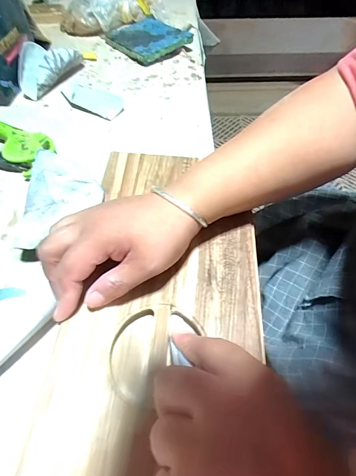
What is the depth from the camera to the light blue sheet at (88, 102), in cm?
42.0
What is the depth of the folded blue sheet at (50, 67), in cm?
44.2
